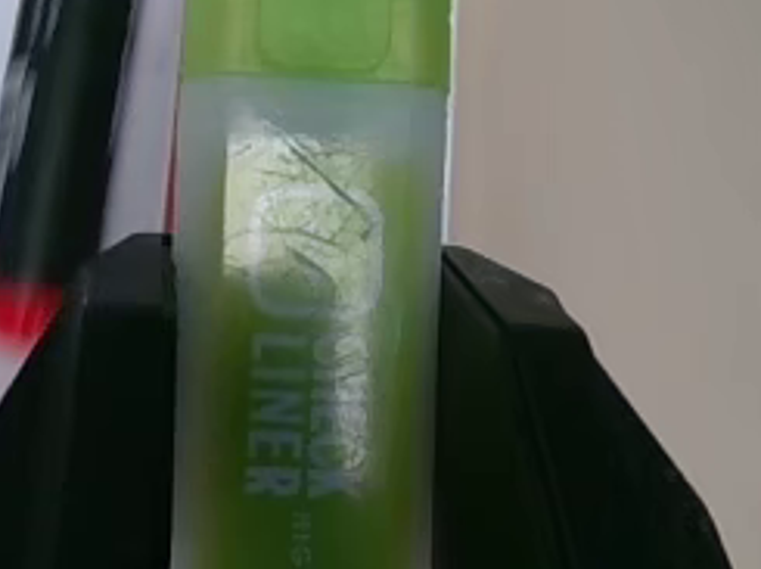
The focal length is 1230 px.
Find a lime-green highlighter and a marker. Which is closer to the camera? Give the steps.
Lime-green highlighter: pixel (318, 7), depth: about 11.0 cm
Marker: pixel (41, 209), depth: about 17.3 cm
Depths: 11.0 < 17.3
Closer: lime-green highlighter
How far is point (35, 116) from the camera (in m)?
0.18
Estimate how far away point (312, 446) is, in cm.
10.8
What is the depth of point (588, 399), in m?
0.09
